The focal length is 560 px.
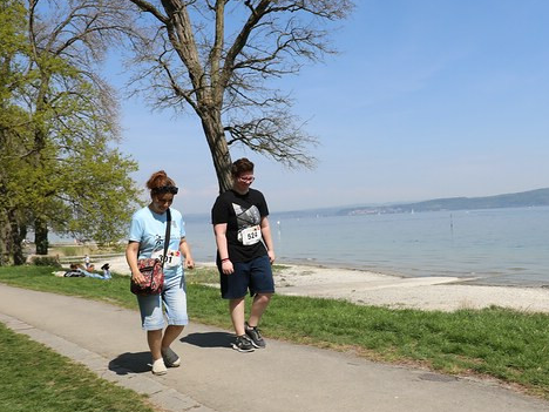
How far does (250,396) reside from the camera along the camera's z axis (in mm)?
5179

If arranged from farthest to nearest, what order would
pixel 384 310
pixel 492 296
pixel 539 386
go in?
pixel 492 296
pixel 384 310
pixel 539 386

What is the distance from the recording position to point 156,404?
5.16 meters

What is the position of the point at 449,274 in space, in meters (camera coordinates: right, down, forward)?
(8.05, 3.14, 24.50)

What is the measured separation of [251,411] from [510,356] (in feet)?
9.34

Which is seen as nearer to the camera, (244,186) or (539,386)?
(539,386)

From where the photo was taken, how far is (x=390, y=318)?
8.08m

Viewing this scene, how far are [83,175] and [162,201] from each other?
19.8 m

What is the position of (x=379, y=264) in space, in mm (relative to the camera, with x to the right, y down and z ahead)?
(6209, 3496, 31850)

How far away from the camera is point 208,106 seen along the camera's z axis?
15.3 m

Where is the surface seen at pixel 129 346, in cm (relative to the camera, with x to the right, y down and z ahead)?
(-193, 197, 786)

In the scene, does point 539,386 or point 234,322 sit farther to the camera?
point 234,322

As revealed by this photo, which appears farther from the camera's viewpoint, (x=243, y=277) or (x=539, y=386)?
(x=243, y=277)

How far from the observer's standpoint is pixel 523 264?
27.0 m

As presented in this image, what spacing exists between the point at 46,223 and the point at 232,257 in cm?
2233

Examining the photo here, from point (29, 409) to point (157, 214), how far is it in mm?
2216

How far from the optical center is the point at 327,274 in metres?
24.5

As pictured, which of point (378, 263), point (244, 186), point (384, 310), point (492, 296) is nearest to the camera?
point (244, 186)

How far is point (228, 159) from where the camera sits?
1574 centimetres

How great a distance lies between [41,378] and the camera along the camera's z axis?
6.36 m

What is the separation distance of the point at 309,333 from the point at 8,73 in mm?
21607

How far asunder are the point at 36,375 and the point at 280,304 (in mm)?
4935

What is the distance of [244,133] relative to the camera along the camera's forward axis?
16.1m
